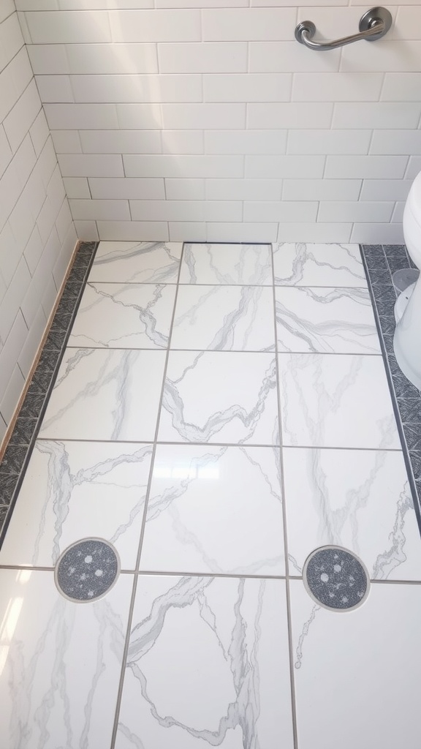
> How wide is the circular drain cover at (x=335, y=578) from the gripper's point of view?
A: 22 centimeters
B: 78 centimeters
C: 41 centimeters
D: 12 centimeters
D
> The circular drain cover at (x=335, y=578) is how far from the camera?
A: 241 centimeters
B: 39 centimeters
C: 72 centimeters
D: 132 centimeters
D
